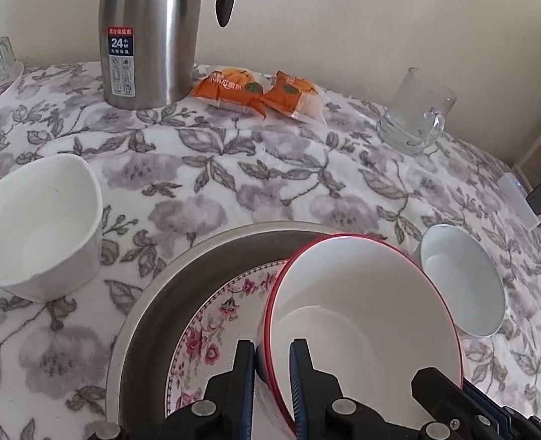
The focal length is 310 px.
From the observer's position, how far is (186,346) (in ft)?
0.487

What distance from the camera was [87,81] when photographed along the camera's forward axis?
38.9cm

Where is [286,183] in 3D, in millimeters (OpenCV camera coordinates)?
(16, -38, 320)

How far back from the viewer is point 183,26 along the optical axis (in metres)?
0.306

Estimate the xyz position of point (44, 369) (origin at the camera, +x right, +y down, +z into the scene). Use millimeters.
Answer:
(-166, 101, 161)

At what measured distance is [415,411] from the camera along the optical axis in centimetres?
12.6

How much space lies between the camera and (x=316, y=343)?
0.544ft

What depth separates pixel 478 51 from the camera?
42.1cm

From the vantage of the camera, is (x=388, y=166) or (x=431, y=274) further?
(x=388, y=166)

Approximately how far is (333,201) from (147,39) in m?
0.279

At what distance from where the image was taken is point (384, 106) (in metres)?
0.504

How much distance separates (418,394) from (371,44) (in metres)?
0.524

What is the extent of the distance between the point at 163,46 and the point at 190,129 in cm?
11.5

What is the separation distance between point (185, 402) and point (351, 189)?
275 millimetres

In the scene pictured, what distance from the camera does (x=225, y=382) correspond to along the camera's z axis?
0.285ft

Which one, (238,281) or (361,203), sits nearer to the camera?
(238,281)

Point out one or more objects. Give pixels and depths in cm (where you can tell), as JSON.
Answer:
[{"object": "square white bowl", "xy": [38, 231], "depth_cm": 22.5}, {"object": "pink-flowered plate", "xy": [219, 326], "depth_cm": 17.2}, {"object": "glass mug", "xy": [416, 117]}, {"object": "round pale bowl", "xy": [466, 286], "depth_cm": 26.1}, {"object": "steel thermos jug", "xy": [154, 19], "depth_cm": 27.6}, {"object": "wide steel basin", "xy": [149, 316], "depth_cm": 15.3}]

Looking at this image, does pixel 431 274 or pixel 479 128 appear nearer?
pixel 431 274
